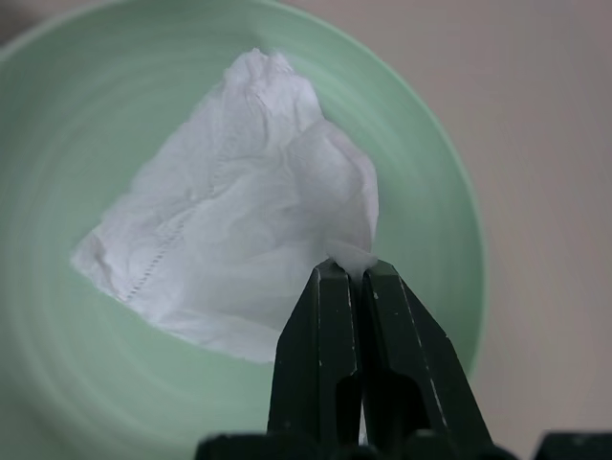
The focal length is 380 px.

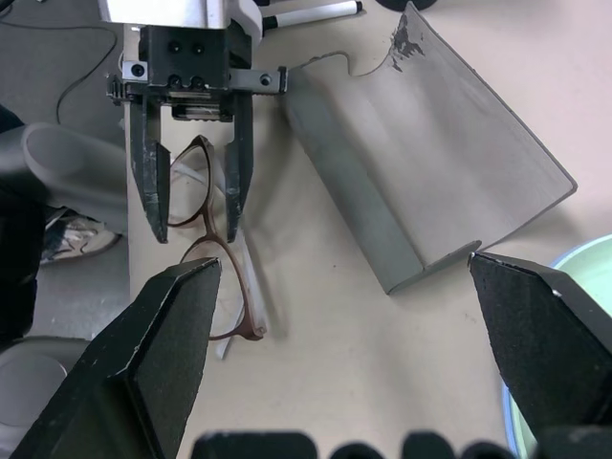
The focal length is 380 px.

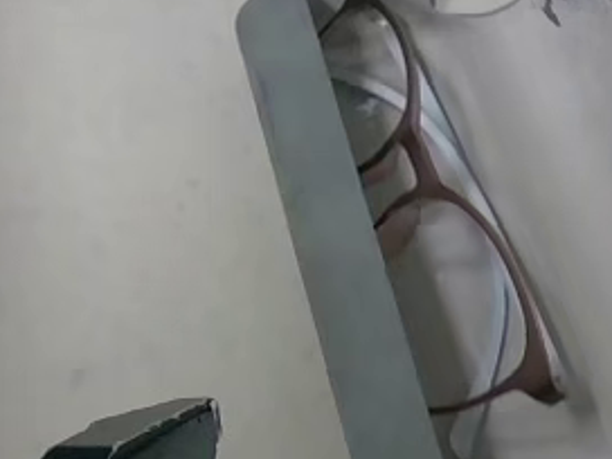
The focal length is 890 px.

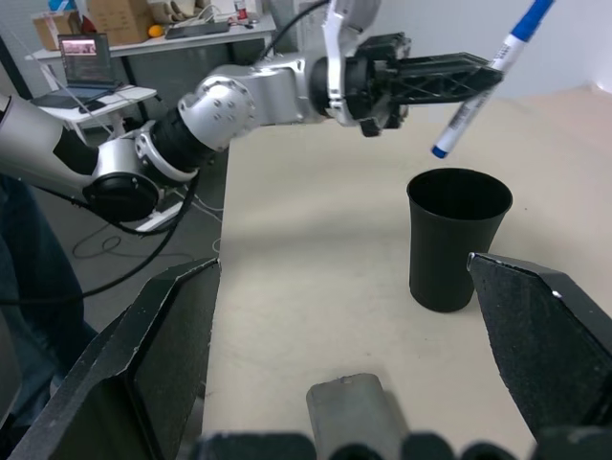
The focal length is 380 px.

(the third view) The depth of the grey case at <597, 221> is 22.9 centimetres.
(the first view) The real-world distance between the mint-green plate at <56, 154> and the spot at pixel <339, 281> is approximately 11.6 centimetres.
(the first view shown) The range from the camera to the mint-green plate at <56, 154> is 13.4 centimetres.
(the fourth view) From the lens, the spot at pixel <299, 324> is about 34.8 centimetres away.
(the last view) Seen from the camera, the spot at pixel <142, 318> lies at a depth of 6.7 centimetres.
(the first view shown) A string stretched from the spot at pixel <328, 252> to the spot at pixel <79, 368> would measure 9.7 centimetres.
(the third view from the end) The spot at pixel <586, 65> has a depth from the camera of 27.2 centimetres.
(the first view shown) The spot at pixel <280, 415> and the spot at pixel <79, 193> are 11.5 centimetres apart.
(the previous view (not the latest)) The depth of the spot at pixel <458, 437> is 19.8 centimetres.
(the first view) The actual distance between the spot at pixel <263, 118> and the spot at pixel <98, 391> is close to 10.8 centimetres.
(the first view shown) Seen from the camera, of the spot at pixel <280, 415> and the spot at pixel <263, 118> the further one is the spot at pixel <263, 118>.
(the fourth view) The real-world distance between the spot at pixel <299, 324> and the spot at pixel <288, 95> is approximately 20.4 centimetres.
